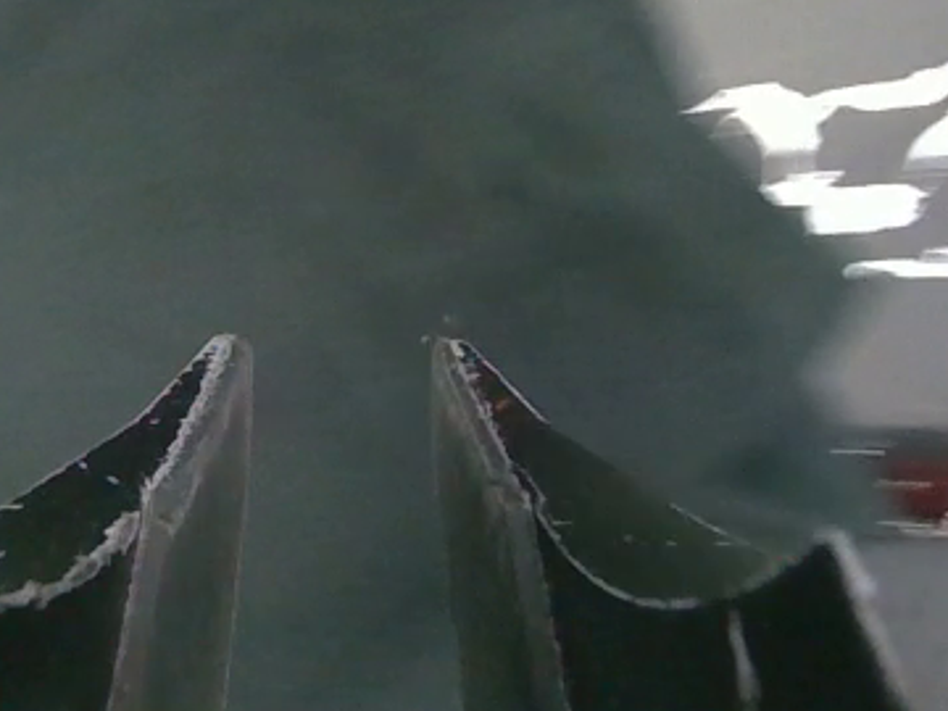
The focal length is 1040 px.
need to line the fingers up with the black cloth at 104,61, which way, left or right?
left
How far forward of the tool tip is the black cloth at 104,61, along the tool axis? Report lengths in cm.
6.8
